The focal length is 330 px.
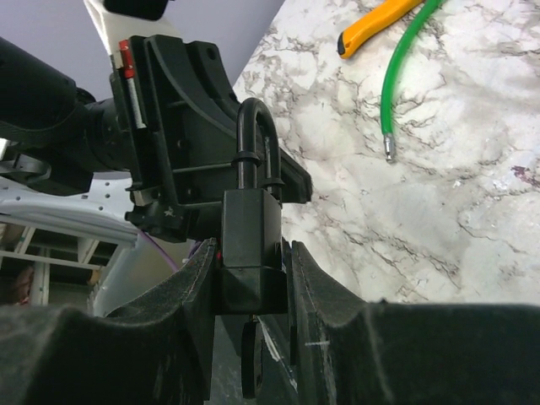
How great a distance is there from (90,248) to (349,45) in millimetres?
2510

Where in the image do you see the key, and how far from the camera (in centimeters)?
(251,359), 12.3 centimeters

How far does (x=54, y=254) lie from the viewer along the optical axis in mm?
2437

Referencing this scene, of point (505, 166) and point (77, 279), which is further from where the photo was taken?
point (77, 279)

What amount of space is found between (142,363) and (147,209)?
1.327 ft

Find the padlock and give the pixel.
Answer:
[251, 240]

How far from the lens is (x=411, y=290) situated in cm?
30.2

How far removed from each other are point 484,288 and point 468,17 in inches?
10.61

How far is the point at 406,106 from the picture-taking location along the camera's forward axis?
35.8cm

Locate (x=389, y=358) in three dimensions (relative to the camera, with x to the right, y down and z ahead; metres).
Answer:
(0.015, 0.020, 0.042)

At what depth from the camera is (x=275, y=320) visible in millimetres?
410

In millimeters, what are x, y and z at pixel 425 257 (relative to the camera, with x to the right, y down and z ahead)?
(140, 48, 300)

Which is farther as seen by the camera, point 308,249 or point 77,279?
point 77,279

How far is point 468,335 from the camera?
0.110 ft

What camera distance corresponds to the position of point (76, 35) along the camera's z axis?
54.7 cm

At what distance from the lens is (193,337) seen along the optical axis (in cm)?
8.8

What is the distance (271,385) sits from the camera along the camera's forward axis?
0.384m

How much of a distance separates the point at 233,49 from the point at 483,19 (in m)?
0.470

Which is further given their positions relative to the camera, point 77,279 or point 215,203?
point 77,279
